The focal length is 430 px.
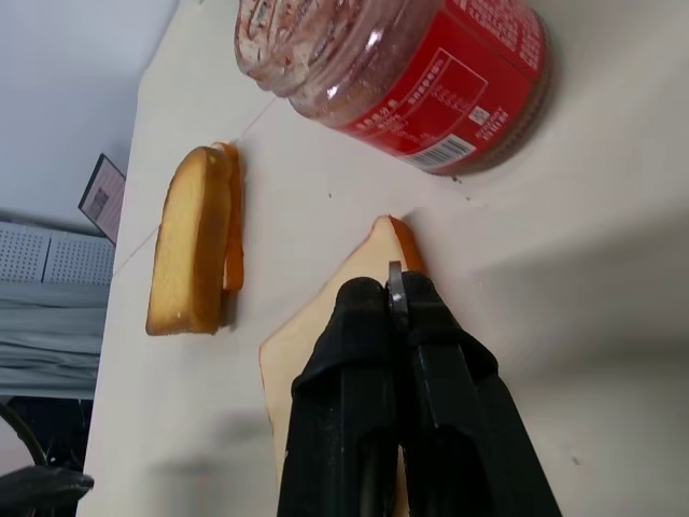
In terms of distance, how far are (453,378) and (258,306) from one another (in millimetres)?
200

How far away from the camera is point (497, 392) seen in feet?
0.217

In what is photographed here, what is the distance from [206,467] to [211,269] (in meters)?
0.125

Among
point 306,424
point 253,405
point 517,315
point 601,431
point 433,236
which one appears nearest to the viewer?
point 306,424

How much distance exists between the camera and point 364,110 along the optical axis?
0.372ft

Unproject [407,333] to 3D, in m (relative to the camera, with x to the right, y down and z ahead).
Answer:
(0.012, 0.013, 0.073)

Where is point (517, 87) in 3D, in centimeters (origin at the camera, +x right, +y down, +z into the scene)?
(5.0, -4.9, 11.9)

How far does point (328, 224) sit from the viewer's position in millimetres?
211

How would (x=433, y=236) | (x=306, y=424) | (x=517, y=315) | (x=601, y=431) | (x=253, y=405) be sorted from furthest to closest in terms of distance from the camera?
(x=253, y=405), (x=433, y=236), (x=517, y=315), (x=601, y=431), (x=306, y=424)

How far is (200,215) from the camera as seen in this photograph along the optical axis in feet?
0.902

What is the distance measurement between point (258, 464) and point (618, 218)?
198 mm

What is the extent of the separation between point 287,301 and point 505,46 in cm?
15.8

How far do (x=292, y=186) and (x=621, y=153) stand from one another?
0.170 metres

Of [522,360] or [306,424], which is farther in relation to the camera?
[522,360]

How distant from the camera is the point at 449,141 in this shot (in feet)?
0.414

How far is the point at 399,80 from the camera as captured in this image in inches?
4.13

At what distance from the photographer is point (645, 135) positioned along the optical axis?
0.108m

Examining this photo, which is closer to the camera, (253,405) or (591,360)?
(591,360)

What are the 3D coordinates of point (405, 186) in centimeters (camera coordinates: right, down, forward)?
(2.7, -3.0, 17.3)

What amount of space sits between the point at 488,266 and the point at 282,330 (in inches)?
4.42

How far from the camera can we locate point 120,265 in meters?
0.596

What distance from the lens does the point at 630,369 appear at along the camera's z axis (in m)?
0.101
